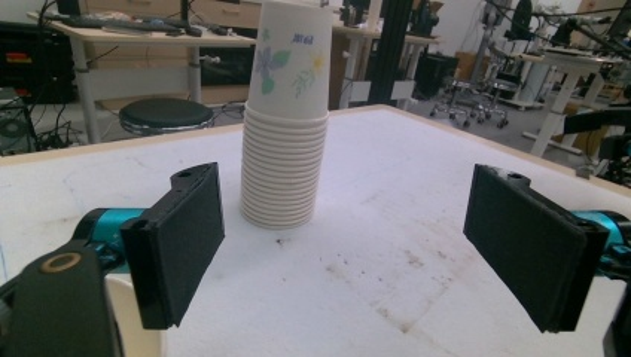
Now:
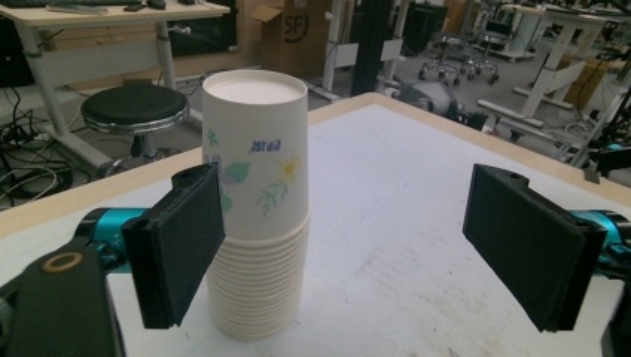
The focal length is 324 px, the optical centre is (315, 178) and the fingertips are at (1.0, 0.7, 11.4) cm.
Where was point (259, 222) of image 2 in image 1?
[292, 101]
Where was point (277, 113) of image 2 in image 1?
[312, 14]
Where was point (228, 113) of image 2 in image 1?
[280, 15]
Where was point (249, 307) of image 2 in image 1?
[271, 188]
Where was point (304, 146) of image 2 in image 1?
[328, 49]
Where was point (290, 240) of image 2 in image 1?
[314, 126]
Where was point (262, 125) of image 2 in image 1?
[301, 22]
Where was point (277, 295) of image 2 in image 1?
[298, 181]
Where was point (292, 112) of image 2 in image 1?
[323, 16]
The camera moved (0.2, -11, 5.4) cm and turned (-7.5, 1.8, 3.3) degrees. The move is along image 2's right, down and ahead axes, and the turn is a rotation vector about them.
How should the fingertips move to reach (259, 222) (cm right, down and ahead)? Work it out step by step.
Match in image 1: (292, 101)
Lens distortion: small
Without the rotation = (292, 101) rotated by (7.5, -1.8, -3.3) degrees = (275, 56)
Parallax in y = 56 - 222 = -166 px
Pixels from centre = 56 - 178 = -122 px
Depth = (focal length * move down - pixels from centre * move ahead) / parallax = (324 * (-11) - (-122) * 5.4) / (-166) = (-3564 - (-658.8)) / (-166) = -2905.2 / (-166) = 17.5 cm
Right of the camera = (x - centre x) * depth / focal length = (259 - 315) * 17.5 / 324 = -3.0 cm
Down from the camera = (y - centre y) * depth / focal length = (222 - 178) * 17.5 / 324 = 2.4 cm
From the fingertips = (right, down, depth) - fingertips = (-3.0, 2.4, 17.5) - (1.0, 0.7, 11.4) = (-4.0, 1.7, 6.1) cm
Would closing now pinch that exact spot? no
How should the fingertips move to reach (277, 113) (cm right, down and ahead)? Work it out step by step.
Match in image 1: (312, 14)
Lens distortion: small
Without the rotation = (312, 14) rotated by (7.5, -1.8, -3.3) degrees = (290, -43)
Parallax in y = -43 - 113 = -156 px
Pixels from centre = -43 - 178 = -221 px
Depth = (focal length * move down - pixels from centre * move ahead) / parallax = (324 * (-11) - (-221) * 5.4) / (-156) = (-3564 - (-1193.4)) / (-156) = -2370.6 / (-156) = 15.2 cm
Right of the camera = (x - centre x) * depth / focal length = (277 - 315) * 15.2 / 324 = -1.8 cm
Down from the camera = (y - centre y) * depth / focal length = (113 - 178) * 15.2 / 324 = -3.0 cm
From the fingertips = (right, down, depth) - fingertips = (-1.8, -3.0, 15.2) - (1.0, 0.7, 11.4) = (-2.8, -3.7, 3.8) cm
Would closing now pinch that exact spot? no
